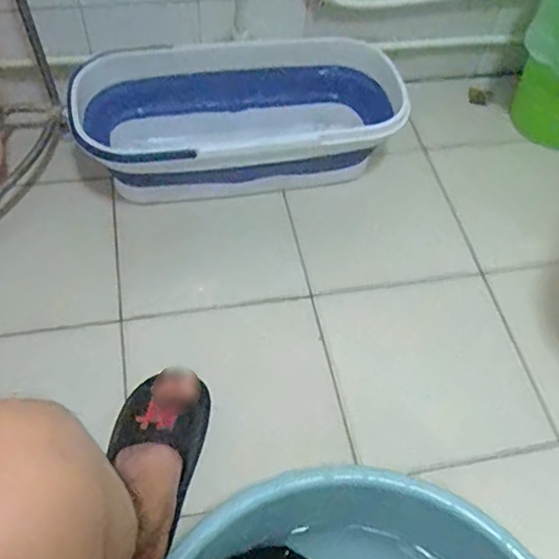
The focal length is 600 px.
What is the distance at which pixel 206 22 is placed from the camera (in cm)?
104.7

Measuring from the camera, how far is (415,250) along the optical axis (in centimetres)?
103.6

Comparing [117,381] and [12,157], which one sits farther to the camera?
[12,157]

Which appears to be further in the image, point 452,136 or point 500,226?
point 452,136

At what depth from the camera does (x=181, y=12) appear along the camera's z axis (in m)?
1.027

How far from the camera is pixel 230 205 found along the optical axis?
97.8 cm

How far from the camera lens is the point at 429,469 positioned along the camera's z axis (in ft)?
2.723

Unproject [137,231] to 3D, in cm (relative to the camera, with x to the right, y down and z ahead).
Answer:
(-22.8, -7.7, 95.8)

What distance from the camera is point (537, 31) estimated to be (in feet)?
3.467

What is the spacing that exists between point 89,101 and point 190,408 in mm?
534

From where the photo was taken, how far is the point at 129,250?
957 millimetres

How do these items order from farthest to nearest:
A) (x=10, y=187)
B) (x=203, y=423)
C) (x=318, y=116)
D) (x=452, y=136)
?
(x=452, y=136) → (x=318, y=116) → (x=10, y=187) → (x=203, y=423)

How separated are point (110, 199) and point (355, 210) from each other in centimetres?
41.9

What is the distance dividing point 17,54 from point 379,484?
873mm

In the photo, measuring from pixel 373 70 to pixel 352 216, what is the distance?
0.831 feet

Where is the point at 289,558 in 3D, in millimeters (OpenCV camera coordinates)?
(12, 315, 673)

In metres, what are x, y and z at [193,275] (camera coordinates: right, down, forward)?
(-0.141, -0.006, 0.984)

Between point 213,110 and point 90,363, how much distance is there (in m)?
0.491

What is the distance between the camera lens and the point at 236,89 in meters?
1.064

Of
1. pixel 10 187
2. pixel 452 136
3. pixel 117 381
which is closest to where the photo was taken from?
pixel 117 381

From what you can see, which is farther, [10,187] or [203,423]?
[10,187]

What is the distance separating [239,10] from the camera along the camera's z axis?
1.042 m

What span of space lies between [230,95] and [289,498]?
716 mm
